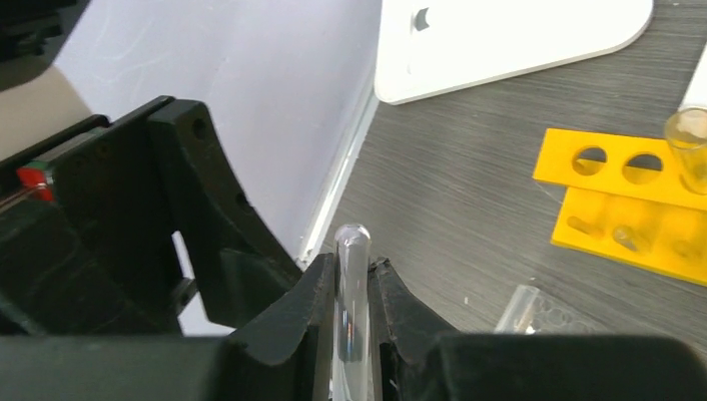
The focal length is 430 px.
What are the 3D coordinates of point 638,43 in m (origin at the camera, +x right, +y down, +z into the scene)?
(0.244, -0.134, 0.368)

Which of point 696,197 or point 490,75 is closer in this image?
point 696,197

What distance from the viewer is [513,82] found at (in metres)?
0.440

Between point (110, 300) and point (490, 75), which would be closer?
point (110, 300)

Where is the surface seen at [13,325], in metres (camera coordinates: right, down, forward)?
(-0.081, 0.030, 0.102)

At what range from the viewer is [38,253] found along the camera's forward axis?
10.1 centimetres

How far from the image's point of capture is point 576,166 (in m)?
0.299

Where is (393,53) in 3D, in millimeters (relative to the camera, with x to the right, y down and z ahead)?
(50, -184, 549)

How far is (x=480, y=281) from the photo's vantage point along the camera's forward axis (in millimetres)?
419

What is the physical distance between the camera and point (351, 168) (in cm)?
57.3

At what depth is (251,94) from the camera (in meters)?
0.541

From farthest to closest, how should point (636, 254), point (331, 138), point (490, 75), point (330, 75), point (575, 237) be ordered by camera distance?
point (331, 138), point (330, 75), point (490, 75), point (575, 237), point (636, 254)

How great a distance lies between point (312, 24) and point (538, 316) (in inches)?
16.93

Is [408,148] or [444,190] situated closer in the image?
[444,190]

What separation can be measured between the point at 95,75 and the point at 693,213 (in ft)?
1.750

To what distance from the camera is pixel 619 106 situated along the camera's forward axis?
36.8 cm

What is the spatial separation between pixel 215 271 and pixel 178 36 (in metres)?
0.380

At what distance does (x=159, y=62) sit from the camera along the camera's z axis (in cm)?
46.6

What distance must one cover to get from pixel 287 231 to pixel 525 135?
1.188 feet

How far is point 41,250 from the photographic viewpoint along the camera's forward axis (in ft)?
0.335

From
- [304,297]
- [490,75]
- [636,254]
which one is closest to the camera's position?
[304,297]

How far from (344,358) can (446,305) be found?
31.1 cm

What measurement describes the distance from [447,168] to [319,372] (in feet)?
1.343
